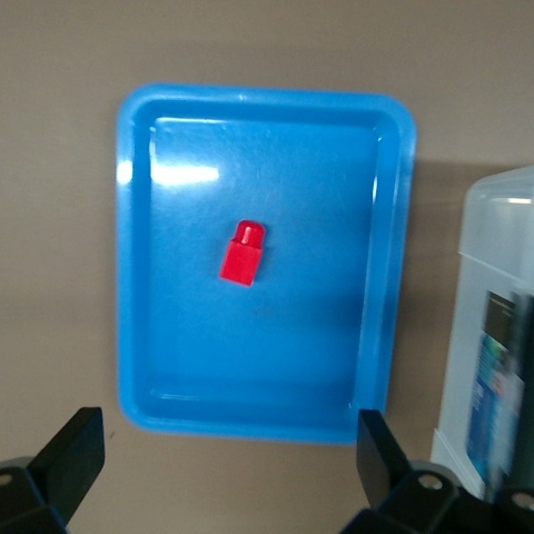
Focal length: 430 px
Determine the length of the red block.
A: 9.7 cm B: 5.9 cm
Answer: B
Give the depth of the red block relative to the camera.
A: 321.4 cm B: 159.5 cm C: 39.3 cm D: 79.2 cm
Answer: C
I need the width of the shallow blue tray.
A: 26.3 cm B: 56.6 cm
Answer: A
